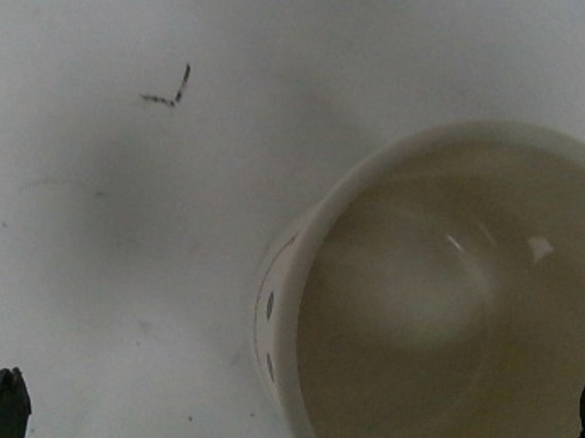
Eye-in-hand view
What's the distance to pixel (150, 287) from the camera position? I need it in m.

0.21

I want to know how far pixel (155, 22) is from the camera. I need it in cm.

22

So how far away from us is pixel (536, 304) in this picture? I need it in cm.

20

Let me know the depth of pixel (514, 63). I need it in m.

0.25

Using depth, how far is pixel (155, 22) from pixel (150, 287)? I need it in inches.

3

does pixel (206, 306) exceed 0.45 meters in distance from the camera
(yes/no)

no

